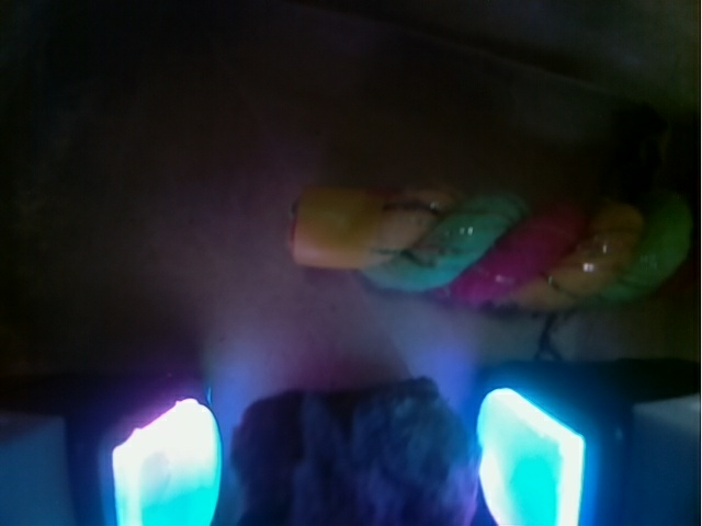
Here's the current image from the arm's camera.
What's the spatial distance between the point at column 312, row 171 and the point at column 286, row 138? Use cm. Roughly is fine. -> 1 cm
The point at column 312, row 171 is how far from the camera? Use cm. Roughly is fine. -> 9 cm
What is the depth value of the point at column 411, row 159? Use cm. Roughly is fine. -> 9 cm
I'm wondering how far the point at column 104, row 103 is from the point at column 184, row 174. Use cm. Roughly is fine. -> 3 cm
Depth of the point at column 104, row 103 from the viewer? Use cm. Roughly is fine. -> 9 cm
